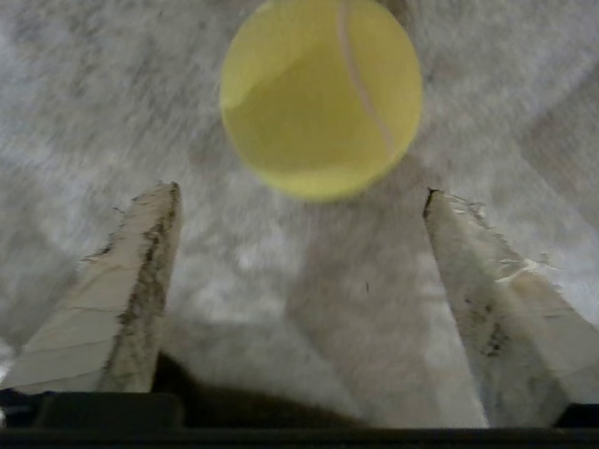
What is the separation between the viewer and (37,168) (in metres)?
0.229

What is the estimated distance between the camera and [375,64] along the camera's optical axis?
0.116 meters

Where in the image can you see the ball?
[321, 96]

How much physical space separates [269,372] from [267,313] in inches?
3.90

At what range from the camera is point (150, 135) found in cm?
20.3

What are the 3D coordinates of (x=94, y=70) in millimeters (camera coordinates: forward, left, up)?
(181, 96, 72)

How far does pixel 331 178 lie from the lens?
14.4 cm

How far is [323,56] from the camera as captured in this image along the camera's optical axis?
0.385 ft

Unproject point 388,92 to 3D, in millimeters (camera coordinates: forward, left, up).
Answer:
(121, -26, 39)

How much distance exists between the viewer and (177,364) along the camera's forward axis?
38.9 cm

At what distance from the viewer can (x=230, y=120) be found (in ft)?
0.448

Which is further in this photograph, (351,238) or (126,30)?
(351,238)

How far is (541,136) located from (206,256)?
0.195 meters

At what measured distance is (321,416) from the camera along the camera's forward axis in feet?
1.401

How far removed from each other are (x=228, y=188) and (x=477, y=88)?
0.420ft

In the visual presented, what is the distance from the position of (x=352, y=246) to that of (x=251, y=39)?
0.146m

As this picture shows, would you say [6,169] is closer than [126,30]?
No

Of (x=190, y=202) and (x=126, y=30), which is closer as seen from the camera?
(x=126, y=30)
